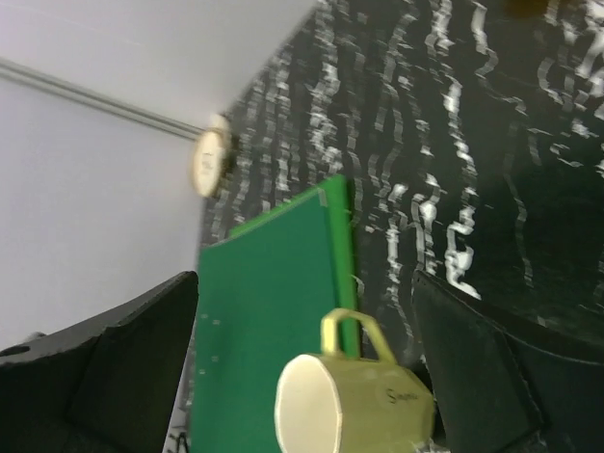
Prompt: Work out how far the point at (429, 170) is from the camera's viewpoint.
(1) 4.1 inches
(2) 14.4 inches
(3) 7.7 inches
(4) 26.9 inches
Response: 2

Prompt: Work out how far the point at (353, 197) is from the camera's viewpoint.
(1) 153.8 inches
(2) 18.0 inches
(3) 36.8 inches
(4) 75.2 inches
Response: 2

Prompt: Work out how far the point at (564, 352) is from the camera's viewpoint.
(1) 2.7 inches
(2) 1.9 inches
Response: 1

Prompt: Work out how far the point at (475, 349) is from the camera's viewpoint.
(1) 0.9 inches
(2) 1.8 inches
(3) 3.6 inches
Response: 3

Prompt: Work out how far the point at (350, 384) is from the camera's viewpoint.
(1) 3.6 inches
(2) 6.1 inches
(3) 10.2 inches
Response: 3

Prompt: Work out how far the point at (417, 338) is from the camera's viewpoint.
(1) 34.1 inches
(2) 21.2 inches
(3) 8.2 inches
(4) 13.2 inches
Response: 4

